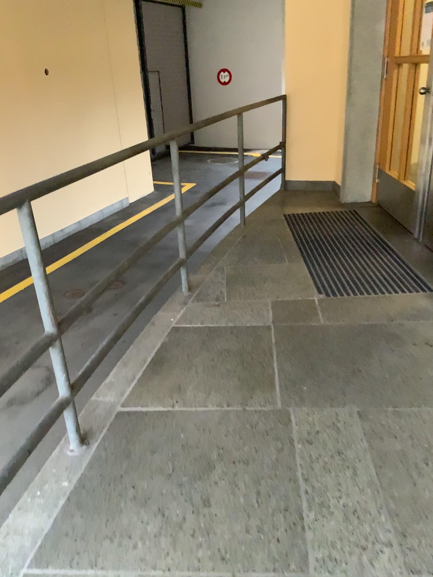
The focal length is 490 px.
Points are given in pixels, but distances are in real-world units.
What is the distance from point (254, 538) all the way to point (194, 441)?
0.45m

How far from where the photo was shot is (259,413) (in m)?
1.89

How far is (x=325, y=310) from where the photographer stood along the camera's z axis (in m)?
2.63

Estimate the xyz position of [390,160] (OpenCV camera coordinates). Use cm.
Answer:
(144, -106, 404)

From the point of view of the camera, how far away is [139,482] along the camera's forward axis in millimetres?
1598

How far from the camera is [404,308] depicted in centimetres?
261

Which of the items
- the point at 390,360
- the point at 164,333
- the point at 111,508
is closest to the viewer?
the point at 111,508

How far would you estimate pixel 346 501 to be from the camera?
148cm

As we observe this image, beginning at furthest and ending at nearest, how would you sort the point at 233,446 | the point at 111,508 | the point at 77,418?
the point at 77,418 → the point at 233,446 → the point at 111,508

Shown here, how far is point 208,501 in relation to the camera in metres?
1.51

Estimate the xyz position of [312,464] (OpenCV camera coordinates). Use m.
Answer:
(0.32, 0.58, 1.62)

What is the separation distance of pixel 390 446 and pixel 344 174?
3.32m

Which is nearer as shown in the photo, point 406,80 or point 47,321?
point 47,321

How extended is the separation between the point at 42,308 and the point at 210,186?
1996 mm

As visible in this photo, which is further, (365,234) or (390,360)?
(365,234)

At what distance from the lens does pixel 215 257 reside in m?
3.46

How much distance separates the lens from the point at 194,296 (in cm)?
289

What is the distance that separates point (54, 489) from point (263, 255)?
225cm

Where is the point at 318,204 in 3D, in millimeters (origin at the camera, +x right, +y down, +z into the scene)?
(966, -792, 4593)

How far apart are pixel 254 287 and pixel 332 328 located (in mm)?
644

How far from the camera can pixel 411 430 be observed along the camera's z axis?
176cm

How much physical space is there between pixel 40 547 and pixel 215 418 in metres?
0.73

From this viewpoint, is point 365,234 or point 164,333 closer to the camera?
point 164,333
